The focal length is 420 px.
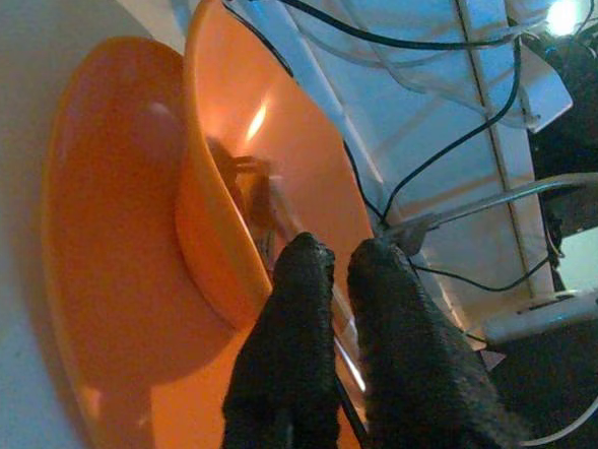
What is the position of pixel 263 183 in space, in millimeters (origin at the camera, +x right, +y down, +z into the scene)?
(-21, -24, 243)

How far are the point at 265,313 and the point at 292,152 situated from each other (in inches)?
7.41

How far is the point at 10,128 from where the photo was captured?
0.13 m

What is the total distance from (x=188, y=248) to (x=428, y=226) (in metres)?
0.42

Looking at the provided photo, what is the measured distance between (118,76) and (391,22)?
33.1 centimetres

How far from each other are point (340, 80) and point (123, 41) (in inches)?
13.32

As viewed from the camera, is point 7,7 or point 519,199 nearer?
point 7,7

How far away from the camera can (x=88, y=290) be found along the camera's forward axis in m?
0.13

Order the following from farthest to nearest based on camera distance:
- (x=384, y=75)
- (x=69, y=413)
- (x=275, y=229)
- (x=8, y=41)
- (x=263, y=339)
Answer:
(x=384, y=75) → (x=275, y=229) → (x=8, y=41) → (x=69, y=413) → (x=263, y=339)

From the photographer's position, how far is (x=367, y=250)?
0.299ft

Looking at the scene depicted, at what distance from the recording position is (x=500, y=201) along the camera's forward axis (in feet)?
1.74

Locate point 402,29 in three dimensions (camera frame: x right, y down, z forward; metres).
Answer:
(0.105, -0.198, 0.418)

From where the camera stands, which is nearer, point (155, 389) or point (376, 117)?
point (155, 389)

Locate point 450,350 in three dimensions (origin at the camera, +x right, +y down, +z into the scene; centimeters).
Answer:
(2.3, 1.9, 6.1)

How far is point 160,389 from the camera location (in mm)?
136

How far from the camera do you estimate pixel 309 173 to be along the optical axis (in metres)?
0.26

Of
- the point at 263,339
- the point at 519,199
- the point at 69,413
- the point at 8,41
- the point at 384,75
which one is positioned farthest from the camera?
the point at 519,199

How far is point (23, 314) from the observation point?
0.11 metres

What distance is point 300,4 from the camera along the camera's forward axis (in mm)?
341

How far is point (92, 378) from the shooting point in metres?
0.12

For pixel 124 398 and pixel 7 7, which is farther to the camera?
pixel 7 7

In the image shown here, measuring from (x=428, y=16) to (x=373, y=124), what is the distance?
137 millimetres

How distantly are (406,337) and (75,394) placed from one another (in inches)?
3.87
